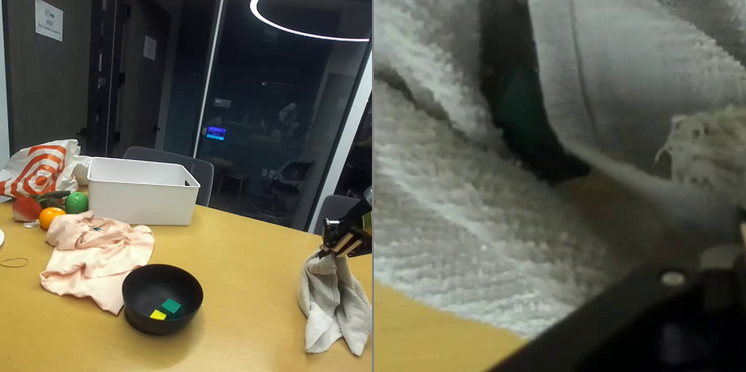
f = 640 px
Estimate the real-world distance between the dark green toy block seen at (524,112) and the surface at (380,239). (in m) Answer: 0.069 m.
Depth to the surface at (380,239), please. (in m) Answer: 0.199 m.
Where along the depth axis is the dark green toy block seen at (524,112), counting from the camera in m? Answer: 0.238 m.
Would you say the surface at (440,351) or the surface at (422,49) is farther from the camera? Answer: The surface at (440,351).
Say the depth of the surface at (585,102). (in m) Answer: 0.217 m.
